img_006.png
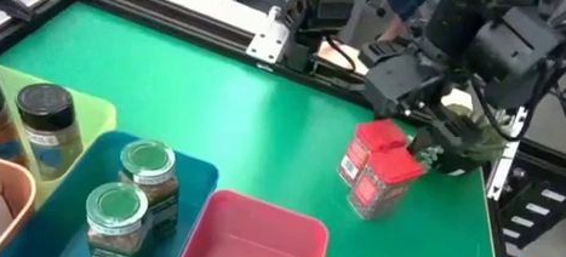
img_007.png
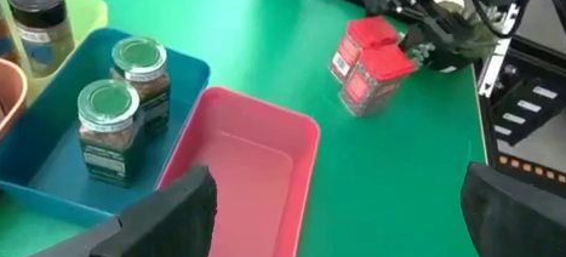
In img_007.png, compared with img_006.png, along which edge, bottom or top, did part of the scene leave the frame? Top
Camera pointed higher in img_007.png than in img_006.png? No
